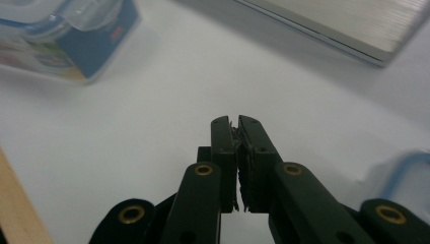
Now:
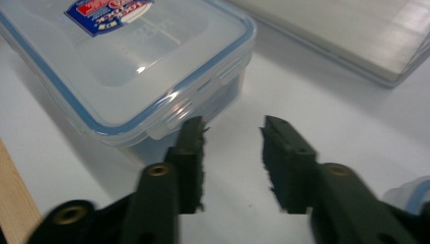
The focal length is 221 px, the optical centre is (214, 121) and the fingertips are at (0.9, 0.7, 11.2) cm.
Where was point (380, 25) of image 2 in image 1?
[373, 3]
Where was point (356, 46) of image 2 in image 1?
[346, 26]
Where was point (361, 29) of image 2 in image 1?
[352, 9]
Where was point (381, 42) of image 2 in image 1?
[373, 20]
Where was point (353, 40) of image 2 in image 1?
[343, 20]
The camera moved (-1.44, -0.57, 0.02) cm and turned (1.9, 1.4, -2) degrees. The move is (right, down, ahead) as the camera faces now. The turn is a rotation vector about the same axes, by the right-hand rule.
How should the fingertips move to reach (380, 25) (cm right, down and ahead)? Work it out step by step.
Same point in image 1: (373, 3)
Lens distortion: small
Without the rotation = (373, 3) rotated by (-1.9, -1.4, 2) degrees = (366, 19)
Shift in x = 366 - 380 = -14 px
Pixels from centre = 366 - 214 = 152 px
Depth = (focal length × move right - pixels from centre × move ahead) / shift = (221 × (-1.44) - 152 × 0.02) / (-14) = (-318.24 - 3.04) / (-14) = -321.28 / (-14) = 22.9 cm
Right of the camera ≈ 17.4 cm
Down from the camera ≈ -10.0 cm
From the fingertips = (right, down, depth) - fingertips = (17.4, -10.0, 22.9) - (0.9, 0.7, 11.2) = (16.5, -10.7, 11.7) cm
If I closed now, would that point be between the fingertips? no
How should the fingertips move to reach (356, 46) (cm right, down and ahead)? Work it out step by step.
Same point in image 1: (346, 26)
Lens distortion: small
Without the rotation = (346, 26) rotated by (-1.9, -1.4, 2) degrees = (340, 40)
Shift in x = 340 - 356 = -16 px
Pixels from centre = 340 - 214 = 126 px
Depth = (focal length × move right - pixels from centre × move ahead) / shift = (221 × (-1.44) - 126 × 0.02) / (-16) = (-318.24 - 2.52) / (-16) = -320.76 / (-16) = 20.0 cm
Right of the camera = (x - centre x) × depth / focal length = (356 - 214) × 20.0 / 221 = 12.9 cm
Down from the camera = (y - centre y) × depth / focal length = (46 - 121) × 20.0 / 221 = -6.8 cm
From the fingertips = (right, down, depth) - fingertips = (12.9, -6.8, 20.0) - (0.9, 0.7, 11.2) = (12.0, -7.5, 8.8) cm
If I closed now, would that point be between the fingertips? no
